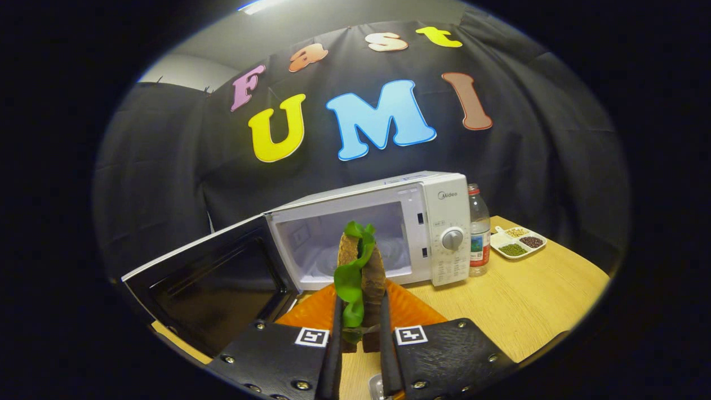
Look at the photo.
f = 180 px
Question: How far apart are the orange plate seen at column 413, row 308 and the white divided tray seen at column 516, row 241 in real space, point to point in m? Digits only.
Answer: 0.47

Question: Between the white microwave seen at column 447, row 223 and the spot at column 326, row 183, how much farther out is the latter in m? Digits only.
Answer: 0.40

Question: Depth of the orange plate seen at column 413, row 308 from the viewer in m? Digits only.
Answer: 0.08

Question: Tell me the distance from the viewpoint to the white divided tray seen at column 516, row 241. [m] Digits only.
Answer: 0.34

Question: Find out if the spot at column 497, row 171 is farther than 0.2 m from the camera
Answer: yes

